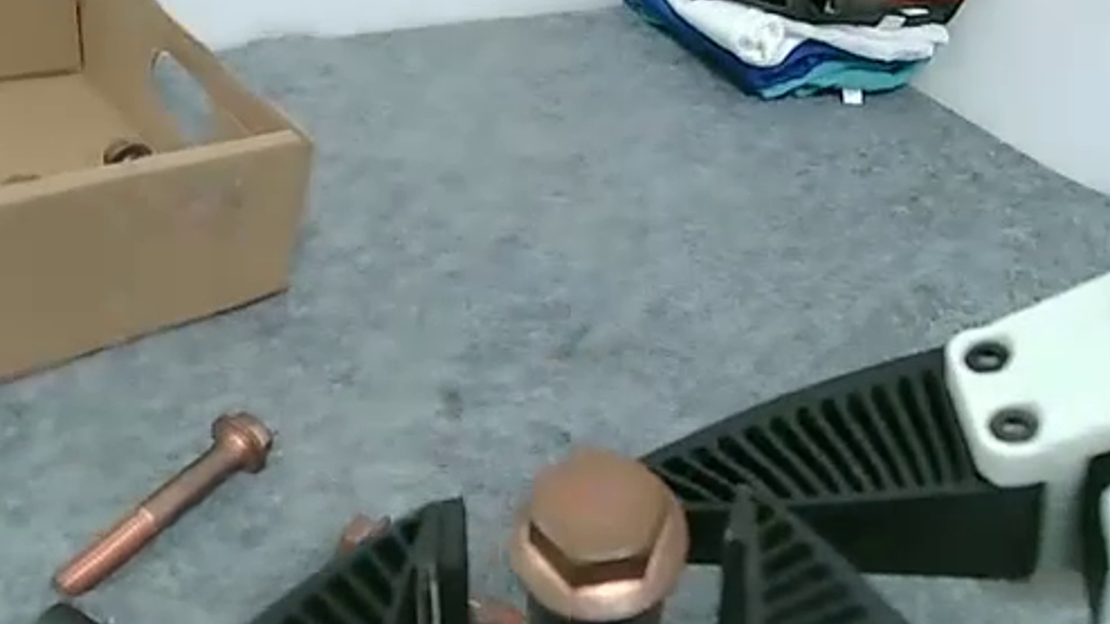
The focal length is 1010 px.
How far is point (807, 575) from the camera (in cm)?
10.5
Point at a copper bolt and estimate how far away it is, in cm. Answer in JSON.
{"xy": [243, 441], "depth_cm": 31.1}
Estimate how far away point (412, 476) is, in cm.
33.4
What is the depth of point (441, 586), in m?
0.119
